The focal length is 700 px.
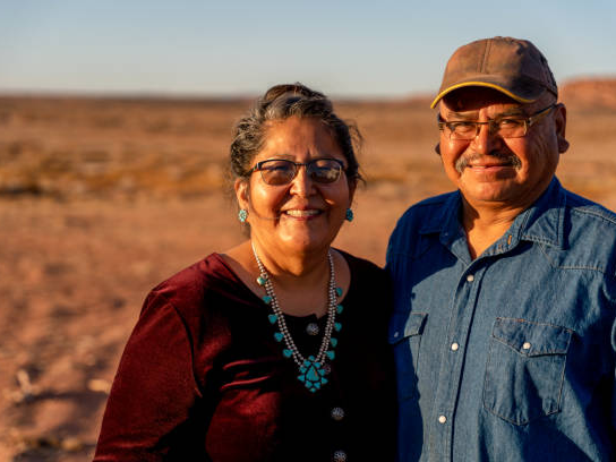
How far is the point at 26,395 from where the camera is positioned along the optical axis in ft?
18.1

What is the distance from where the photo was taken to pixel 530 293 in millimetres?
2424

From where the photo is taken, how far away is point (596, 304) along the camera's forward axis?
2.29 metres

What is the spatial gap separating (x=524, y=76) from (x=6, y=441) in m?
4.21

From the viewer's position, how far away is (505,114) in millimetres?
2547

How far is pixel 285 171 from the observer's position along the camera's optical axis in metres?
2.68

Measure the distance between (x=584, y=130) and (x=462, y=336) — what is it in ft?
193

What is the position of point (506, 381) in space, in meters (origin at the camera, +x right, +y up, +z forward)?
(0.67, -0.51, 2.36)

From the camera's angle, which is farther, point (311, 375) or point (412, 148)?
point (412, 148)

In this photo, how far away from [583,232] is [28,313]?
265 inches

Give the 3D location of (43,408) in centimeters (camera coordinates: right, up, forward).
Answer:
(-203, -136, 537)

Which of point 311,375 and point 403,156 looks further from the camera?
point 403,156

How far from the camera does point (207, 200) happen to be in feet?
54.6

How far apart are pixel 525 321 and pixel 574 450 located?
0.44m

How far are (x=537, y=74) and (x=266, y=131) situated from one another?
3.36ft

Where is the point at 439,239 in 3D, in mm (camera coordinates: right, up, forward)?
(535, -34, 2840)

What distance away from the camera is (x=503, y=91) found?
2442mm

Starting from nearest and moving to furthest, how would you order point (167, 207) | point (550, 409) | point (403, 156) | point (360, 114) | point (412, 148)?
1. point (550, 409)
2. point (360, 114)
3. point (167, 207)
4. point (403, 156)
5. point (412, 148)

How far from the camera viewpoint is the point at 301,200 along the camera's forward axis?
2.67 meters

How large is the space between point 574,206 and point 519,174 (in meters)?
0.23

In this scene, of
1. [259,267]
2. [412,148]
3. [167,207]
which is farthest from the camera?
[412,148]

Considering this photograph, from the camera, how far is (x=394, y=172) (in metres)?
23.5

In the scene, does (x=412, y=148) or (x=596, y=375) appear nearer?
(x=596, y=375)
